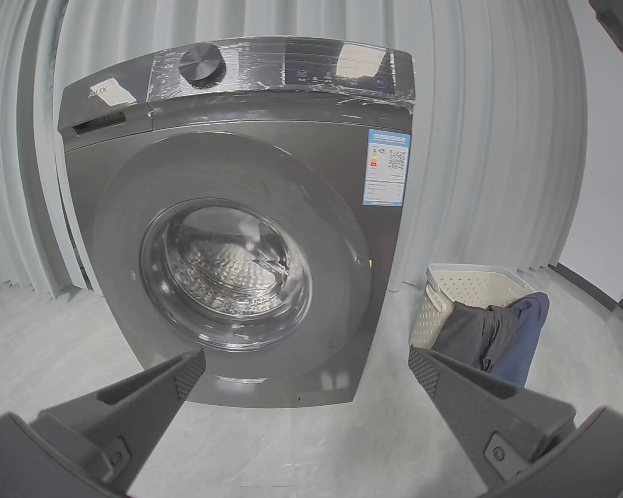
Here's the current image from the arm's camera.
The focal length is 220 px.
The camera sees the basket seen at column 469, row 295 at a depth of 72.1 centimeters.
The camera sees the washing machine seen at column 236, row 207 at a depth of 29.5 centimeters.
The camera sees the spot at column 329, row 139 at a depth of 26.9 centimeters.
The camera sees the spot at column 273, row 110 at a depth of 24.3 centimeters.
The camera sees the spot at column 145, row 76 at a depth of 19.6 centimeters.
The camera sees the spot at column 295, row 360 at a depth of 39.1 centimeters.
